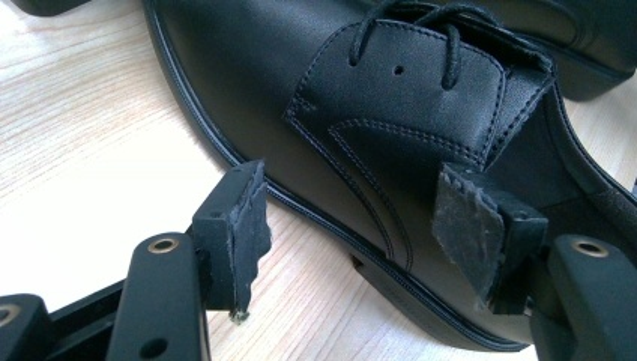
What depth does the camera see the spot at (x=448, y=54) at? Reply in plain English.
Looks like 109 millimetres.

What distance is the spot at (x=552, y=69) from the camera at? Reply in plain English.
Around 96 millimetres.

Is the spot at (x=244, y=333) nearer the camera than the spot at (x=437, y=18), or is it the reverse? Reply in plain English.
The closer one is the spot at (x=437, y=18).

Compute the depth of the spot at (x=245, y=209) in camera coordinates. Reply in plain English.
Somewhere near 82 millimetres.

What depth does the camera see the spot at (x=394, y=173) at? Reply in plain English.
107 millimetres.

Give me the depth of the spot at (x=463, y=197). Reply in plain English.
84 millimetres or so.

